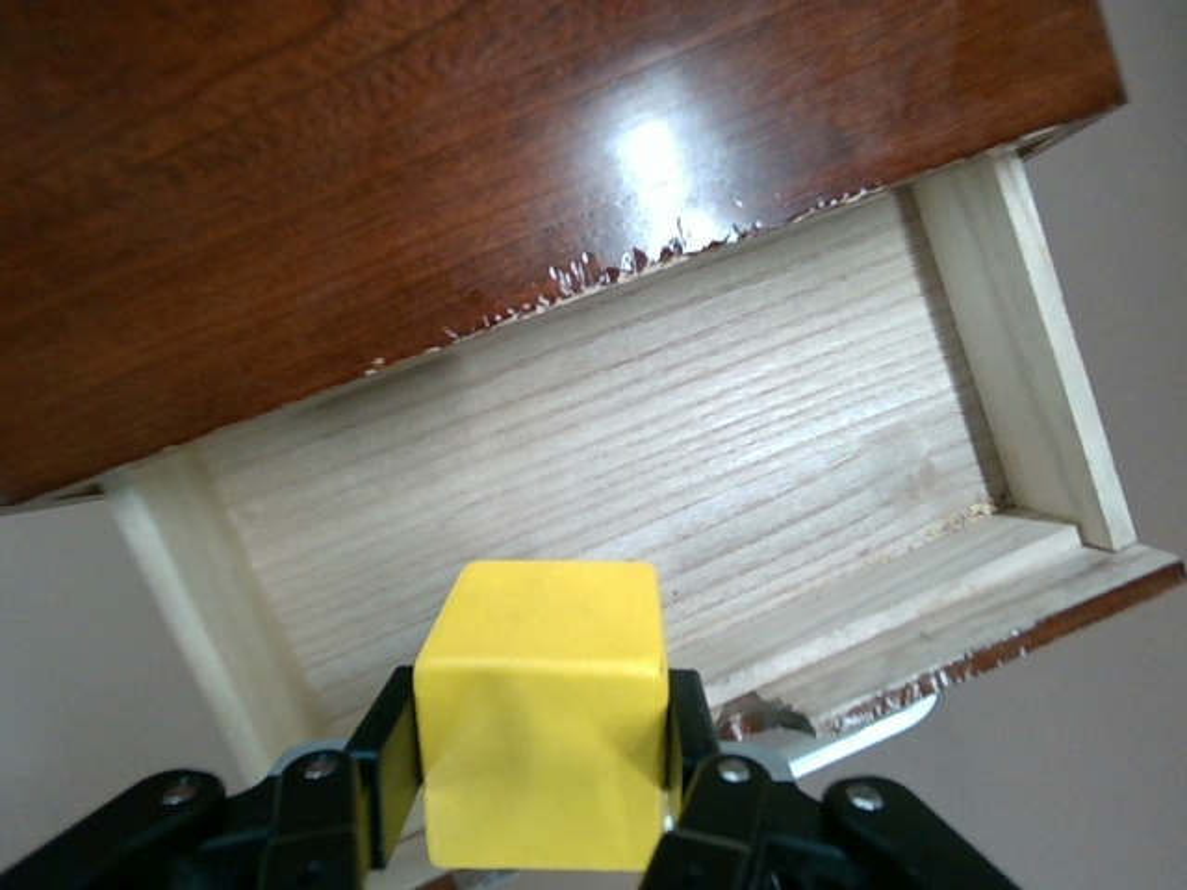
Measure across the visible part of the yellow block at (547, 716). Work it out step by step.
Real span ≈ 4.7 cm
Edges: (418, 716), (664, 716)
Span in pixels = 664 − 418 = 246 px
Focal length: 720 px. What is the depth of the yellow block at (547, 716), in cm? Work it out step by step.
Depth = focal length × real span ÷ span in pixels = 720 × 4.7 ÷ 246 = 13.8 cm
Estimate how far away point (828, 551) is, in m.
0.30
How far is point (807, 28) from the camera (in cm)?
19.5
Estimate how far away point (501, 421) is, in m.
0.28
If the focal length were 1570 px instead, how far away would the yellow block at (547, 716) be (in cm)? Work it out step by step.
Depth = focal length × real span ÷ span in pixels = 1570 × 4.7 ÷ 246 = 30.0 cm
